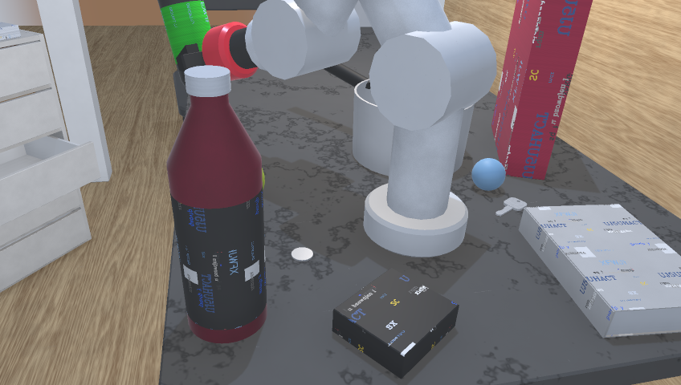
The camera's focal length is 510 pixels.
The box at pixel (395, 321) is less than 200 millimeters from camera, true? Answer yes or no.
No
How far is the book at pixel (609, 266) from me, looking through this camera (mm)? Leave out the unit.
485
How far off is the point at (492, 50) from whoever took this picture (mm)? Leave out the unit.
495
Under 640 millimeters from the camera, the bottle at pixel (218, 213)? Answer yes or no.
Yes
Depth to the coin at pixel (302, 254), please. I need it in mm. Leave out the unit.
529
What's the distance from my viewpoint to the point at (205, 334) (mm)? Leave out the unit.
418
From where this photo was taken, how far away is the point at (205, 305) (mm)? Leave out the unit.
402
